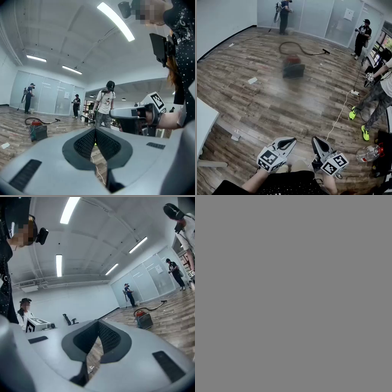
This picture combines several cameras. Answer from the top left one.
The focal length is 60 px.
Query: How far from the camera would you say the point at 67,125 is? In m, please. Roughly is fine. Tell me briefly.
Result: Depth: 2.3 m.
Query: What is the distance between the camera and the point at 89,46? In m, please. Roughly is fine. Tell me briefly.
Result: Somewhere near 2.4 m.
Query: Estimate how far from the lens the point at 134,63 is. In m, please. Roughly is fine. Tell me briefly.
Result: 2.3 m.
Query: In three-dimensional space, how far apart are the point at 134,63 and the point at 105,55? In m, please. Roughly is fine. Tell me briefly.
Result: It's about 1.6 m.
Query: What's nearer the camera in this picture, the point at 105,55 or the point at 96,71? Tell me briefly.
Result: That's the point at 105,55.
Query: Kindly provide the distance between the point at 67,125 and the point at 89,46. In m, please. Roughly is fine. Tell me briefly.
Result: About 4.0 m apart.
